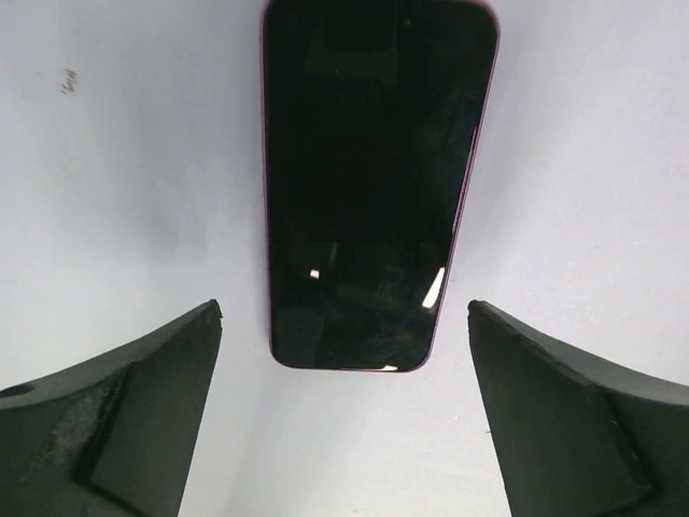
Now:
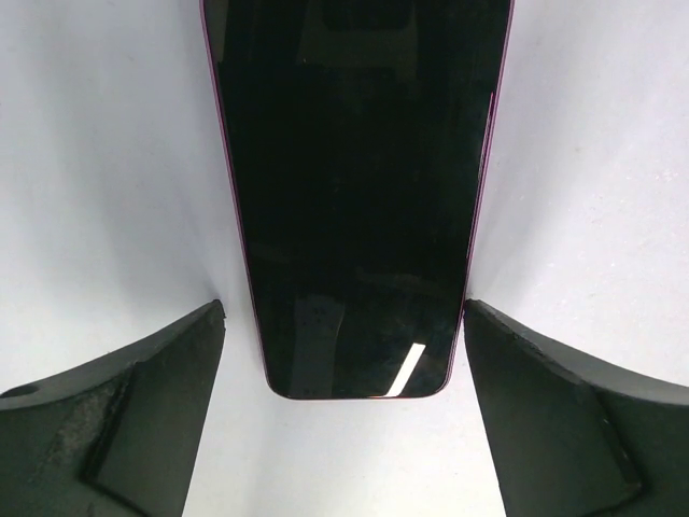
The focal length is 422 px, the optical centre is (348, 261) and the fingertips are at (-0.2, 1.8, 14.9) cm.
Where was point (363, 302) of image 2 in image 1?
[361, 278]
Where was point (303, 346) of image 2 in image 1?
[306, 316]
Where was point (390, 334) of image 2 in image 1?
[382, 310]
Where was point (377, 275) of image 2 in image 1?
[376, 255]
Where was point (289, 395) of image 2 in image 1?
[288, 364]
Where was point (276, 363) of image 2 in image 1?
[280, 333]
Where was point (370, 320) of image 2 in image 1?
[366, 296]
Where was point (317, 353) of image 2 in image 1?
[317, 323]
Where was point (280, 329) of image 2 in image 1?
[287, 300]
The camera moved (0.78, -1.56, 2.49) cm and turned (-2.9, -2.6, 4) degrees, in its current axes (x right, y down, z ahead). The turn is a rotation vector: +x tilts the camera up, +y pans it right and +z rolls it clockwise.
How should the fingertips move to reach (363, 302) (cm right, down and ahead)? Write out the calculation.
Same point in image 1: (361, 278)
Lens distortion: small
Corrected for the turn = (361, 278) rotated by (2.9, 2.6, -4) degrees = (381, 255)
Shift in y = 255 - 302 = -47 px
Pixels from centre = 255 - 261 = -6 px
Depth = (focal length · move down - pixels from centre · move ahead) / shift = (422 · (-1.56) - (-6) · 2.49) / (-47) = (-658.32 - (-14.94)) / (-47) = -643.38 / (-47) = 13.7 cm
Right of the camera = (x - centre x) · depth / focal length = (363 - 348) · 13.7 / 422 = 0.5 cm
Down from the camera = (y - centre y) · depth / focal length = (302 - 261) · 13.7 / 422 = 1.3 cm
Offset = (right, down, depth) - fingertips = (0.5, 1.3, 13.7) - (-0.2, 1.8, 14.9) = (0.7, -0.5, -1.2) cm
Between the fingers? maybe
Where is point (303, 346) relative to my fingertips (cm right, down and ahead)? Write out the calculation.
Same point in image 1: (306, 316)
Lens distortion: small
Corrected for the turn = (306, 316) rotated by (2.9, 2.6, -4) degrees = (329, 296)
Shift in y = 296 - 346 = -50 px
Pixels from centre = 296 - 261 = 35 px
Depth = (focal length · move down - pixels from centre · move ahead) / shift = (422 · (-1.56) - 35 · 2.49) / (-50) = (-658.32 - 87.15) / (-50) = -745.47 / (-50) = 14.9 cm
Right of the camera = (x - centre x) · depth / focal length = (303 - 348) · 14.9 / 422 = -1.6 cm
Down from the camera = (y - centre y) · depth / focal length = (346 - 261) · 14.9 / 422 = 3.0 cm
Offset = (right, down, depth) - fingertips = (-1.6, 3.0, 14.9) - (-0.2, 1.8, 14.9) = (-1.4, 1.2, 0.0) cm
Between the fingers? yes
